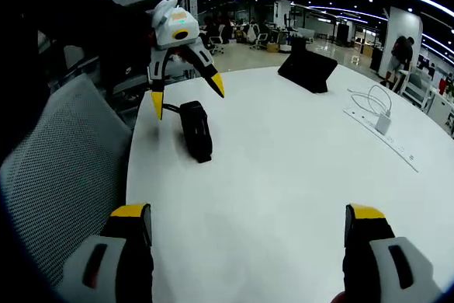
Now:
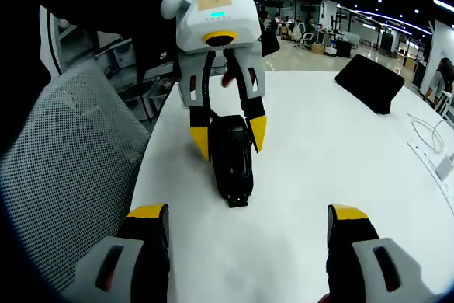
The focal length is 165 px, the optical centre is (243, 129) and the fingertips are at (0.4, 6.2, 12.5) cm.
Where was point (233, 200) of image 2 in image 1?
[200, 161]
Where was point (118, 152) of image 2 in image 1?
[107, 151]
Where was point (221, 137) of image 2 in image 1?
[186, 112]
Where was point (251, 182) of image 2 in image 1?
[210, 141]
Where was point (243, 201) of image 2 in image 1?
[207, 156]
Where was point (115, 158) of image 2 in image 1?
[104, 157]
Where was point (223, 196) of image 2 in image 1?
[193, 155]
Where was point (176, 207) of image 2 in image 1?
[160, 180]
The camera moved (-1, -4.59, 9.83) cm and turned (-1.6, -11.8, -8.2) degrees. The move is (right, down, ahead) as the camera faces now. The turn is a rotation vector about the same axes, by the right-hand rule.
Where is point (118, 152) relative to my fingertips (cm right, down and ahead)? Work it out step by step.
In image 1: (107, 151)
Lens distortion: too large to triangulate
Depth ≈ 22.6 cm
Right of the camera ≈ -21.8 cm
Down from the camera ≈ 4.0 cm
From the fingertips = (right, down, depth) - fingertips = (-21.8, 4.0, 22.6) - (0.4, 6.2, 12.5) = (-22.2, -2.2, 10.1) cm
Between the fingers? no
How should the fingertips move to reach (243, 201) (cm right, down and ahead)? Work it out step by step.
In image 1: (207, 156)
Lens distortion: too large to triangulate
Depth ≈ 18.5 cm
Right of the camera ≈ 0.0 cm
Down from the camera ≈ 8.6 cm
From the fingertips = (right, down, depth) - fingertips = (0.0, 8.6, 18.5) - (0.4, 6.2, 12.5) = (-0.4, 2.4, 6.0) cm
Between the fingers? no
